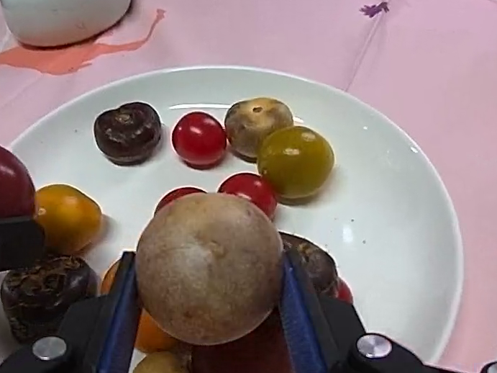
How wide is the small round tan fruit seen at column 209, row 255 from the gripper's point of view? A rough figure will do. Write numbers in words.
Four centimetres.
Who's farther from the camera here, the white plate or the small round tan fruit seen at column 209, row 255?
The white plate.
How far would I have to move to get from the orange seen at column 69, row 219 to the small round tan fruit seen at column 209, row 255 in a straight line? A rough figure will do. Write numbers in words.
Thirteen centimetres.
